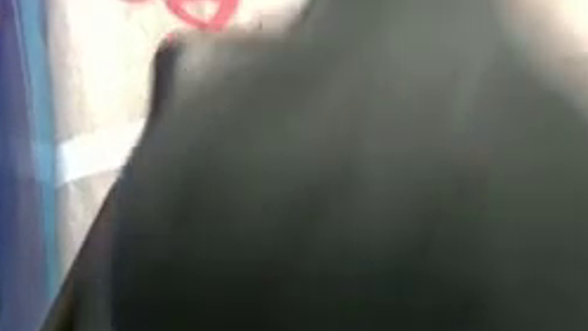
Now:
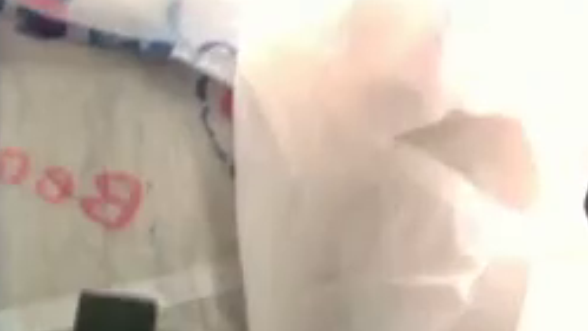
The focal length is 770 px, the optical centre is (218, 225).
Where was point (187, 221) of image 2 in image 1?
[300, 14]
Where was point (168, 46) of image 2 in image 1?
out of view
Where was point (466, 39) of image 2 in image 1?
out of view
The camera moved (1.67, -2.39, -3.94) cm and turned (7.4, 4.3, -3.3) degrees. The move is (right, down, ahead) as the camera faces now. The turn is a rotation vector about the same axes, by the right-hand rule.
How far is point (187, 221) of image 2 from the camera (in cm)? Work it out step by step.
In image 1: (300, 14)
Lens distortion: small
Corrected for the turn = (300, 14) rotated by (-7.4, -4.3, 3.3) degrees = (249, 122)
Disparity in y = 122 - 221 = -99 px
Pixels from centre = 122 - 225 = -103 px
Depth = (focal length × move down - pixels from centre × move ahead) / disparity = (770 × (-2.39) - (-103) × (-3.94)) / (-99) = (-1840.3 - 405.82) / (-99) = -2246.12 / (-99) = 22.7 cm
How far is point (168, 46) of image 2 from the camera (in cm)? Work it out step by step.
In image 1: out of view, so can't triangulate
Depth by eye ≈ 23.0 cm
